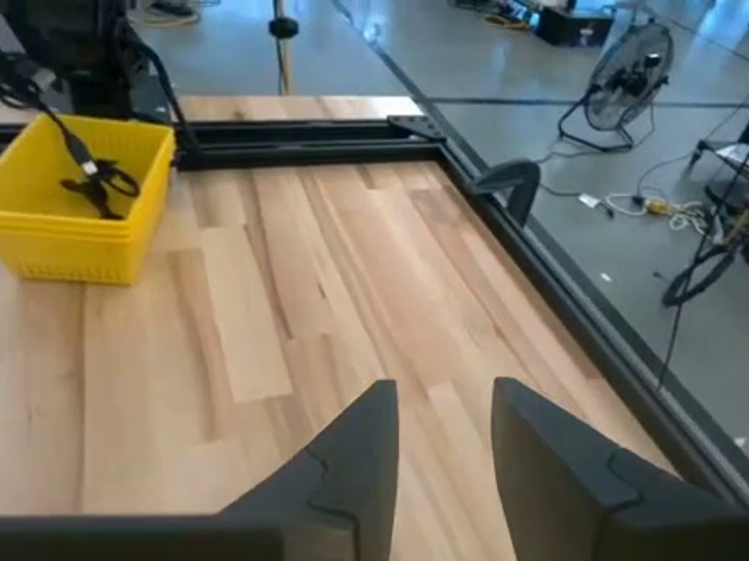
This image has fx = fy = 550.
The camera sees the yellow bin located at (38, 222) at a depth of 37.8 cm.
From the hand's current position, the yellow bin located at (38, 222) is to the left.
